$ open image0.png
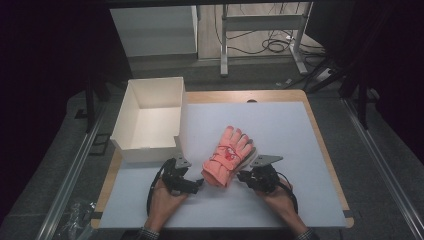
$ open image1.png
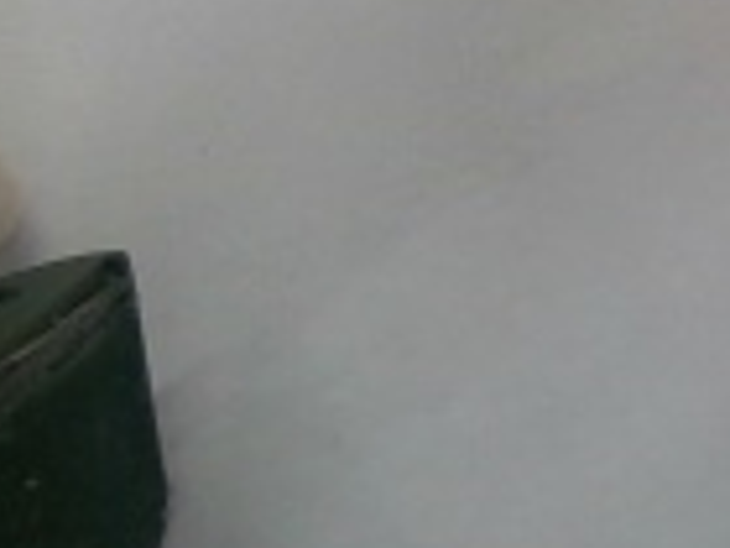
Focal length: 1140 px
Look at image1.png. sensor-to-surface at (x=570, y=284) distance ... 9.6 centimeters
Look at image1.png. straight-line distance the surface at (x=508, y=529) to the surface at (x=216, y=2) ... 5.8 centimeters
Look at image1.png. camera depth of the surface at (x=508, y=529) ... 8.9 centimeters
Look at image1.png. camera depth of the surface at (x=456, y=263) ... 9.8 centimeters
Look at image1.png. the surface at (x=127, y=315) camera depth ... 9.0 centimeters
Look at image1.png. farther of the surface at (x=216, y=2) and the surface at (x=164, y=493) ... the surface at (x=216, y=2)
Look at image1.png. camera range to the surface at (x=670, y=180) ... 9.9 centimeters
